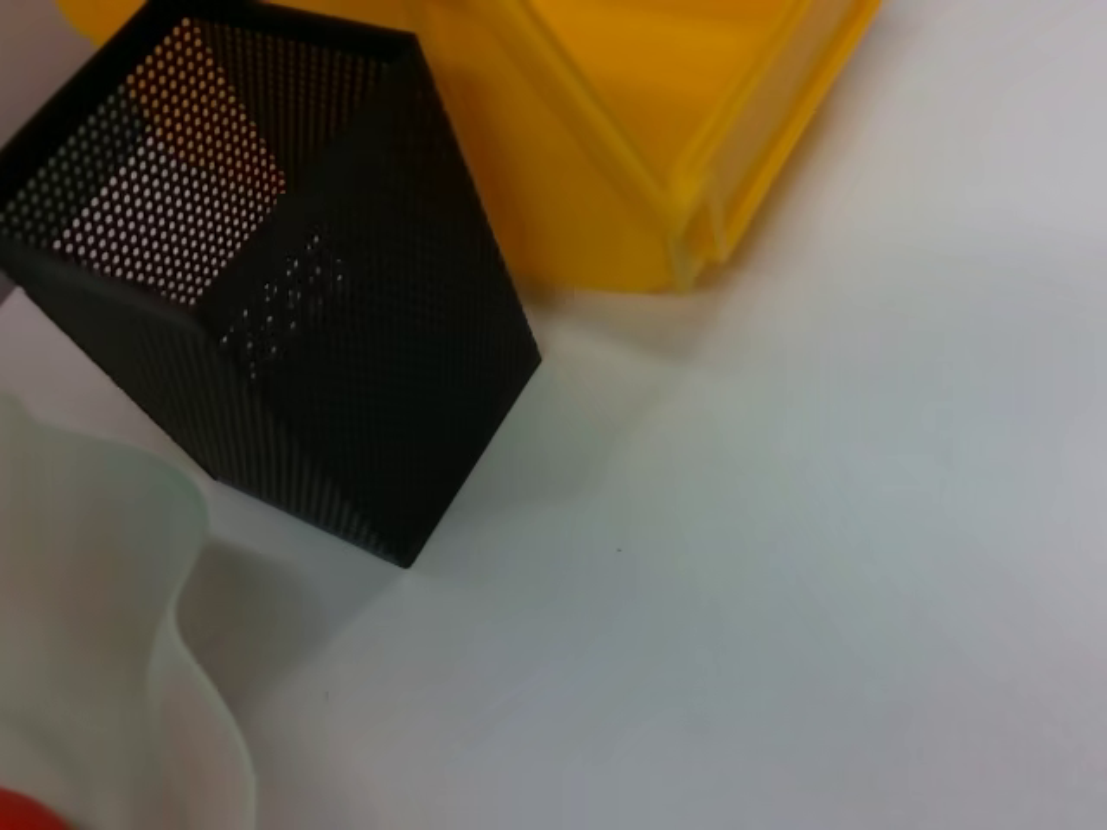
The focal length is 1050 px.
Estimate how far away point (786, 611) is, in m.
0.24
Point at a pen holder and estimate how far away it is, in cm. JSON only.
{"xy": [260, 296], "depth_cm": 18.9}
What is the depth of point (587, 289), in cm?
30.1
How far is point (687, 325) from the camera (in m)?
0.29
